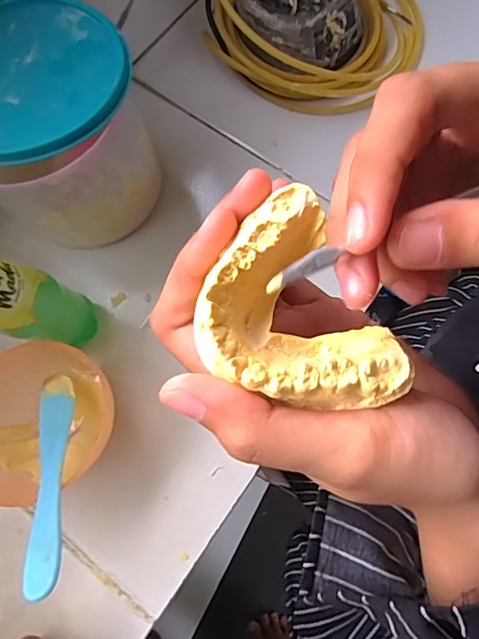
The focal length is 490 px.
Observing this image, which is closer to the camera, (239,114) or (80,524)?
(80,524)

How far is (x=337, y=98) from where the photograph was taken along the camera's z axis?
0.509m

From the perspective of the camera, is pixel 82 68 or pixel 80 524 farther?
pixel 80 524

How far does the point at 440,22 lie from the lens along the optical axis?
611 mm

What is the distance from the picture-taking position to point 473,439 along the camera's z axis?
0.153 meters

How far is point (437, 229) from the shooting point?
0.125 metres

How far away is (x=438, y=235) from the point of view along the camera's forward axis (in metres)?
0.125

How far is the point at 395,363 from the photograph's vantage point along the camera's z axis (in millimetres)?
144

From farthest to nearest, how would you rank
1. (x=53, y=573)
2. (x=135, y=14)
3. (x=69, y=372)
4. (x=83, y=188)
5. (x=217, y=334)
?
(x=135, y=14) → (x=69, y=372) → (x=83, y=188) → (x=53, y=573) → (x=217, y=334)

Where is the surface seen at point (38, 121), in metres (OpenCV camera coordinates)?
(-0.154, -0.156, 0.381)

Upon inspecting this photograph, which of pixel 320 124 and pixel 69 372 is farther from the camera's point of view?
pixel 320 124

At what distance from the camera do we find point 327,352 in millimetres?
154

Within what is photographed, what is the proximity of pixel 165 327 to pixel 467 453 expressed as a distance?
0.336ft

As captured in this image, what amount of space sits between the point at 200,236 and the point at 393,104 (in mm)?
68

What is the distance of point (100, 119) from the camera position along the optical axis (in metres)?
0.381

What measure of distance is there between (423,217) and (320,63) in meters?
0.456

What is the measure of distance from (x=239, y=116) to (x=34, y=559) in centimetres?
44.7

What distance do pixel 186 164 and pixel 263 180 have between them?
1.393ft

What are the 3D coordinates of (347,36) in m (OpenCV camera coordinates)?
(0.122, -0.320, 0.501)

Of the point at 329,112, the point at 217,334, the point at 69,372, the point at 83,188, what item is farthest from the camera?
the point at 329,112

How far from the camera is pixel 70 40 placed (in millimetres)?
401

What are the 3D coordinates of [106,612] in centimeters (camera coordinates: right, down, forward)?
(-10.5, 23.6, 45.7)

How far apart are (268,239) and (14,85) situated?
1.161 feet
